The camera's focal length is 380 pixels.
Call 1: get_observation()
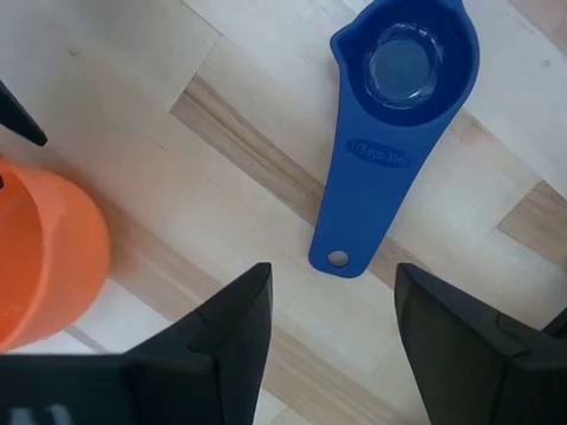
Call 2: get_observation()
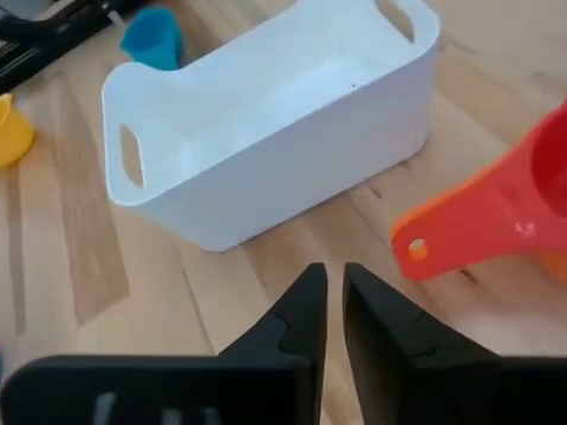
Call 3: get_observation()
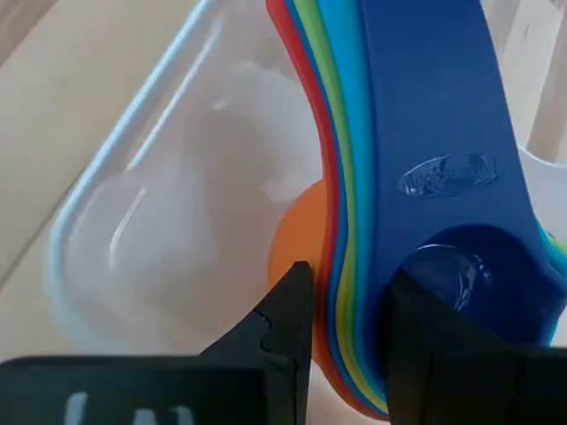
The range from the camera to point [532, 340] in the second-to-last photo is 0.173 metres.
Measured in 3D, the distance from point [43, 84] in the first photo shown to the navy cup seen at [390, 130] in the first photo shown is 0.161 metres.
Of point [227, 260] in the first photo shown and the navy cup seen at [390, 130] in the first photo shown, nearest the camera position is the navy cup seen at [390, 130] in the first photo shown.
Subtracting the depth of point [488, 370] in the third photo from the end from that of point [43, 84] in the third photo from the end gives 0.122 metres.
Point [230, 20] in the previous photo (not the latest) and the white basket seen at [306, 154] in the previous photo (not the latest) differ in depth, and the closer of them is the white basket seen at [306, 154] in the previous photo (not the latest).
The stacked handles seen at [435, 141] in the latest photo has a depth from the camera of 0.084 metres.
